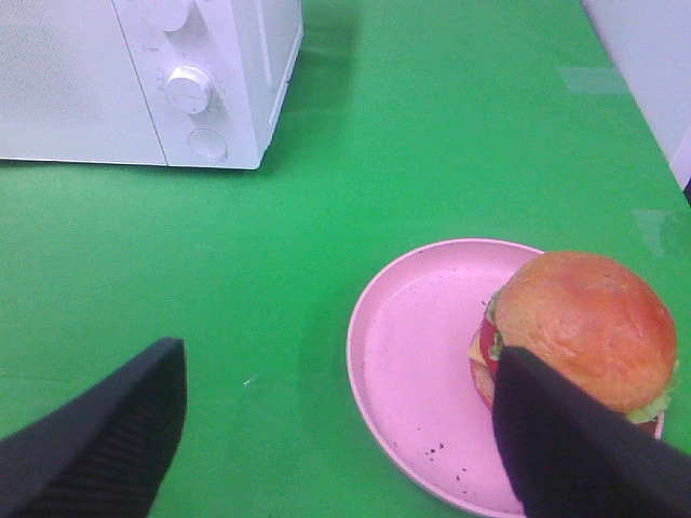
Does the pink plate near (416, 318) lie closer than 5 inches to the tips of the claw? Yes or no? no
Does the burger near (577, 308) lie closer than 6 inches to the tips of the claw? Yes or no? no
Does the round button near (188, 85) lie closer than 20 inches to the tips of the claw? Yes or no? yes
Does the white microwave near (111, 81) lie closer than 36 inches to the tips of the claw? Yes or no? yes
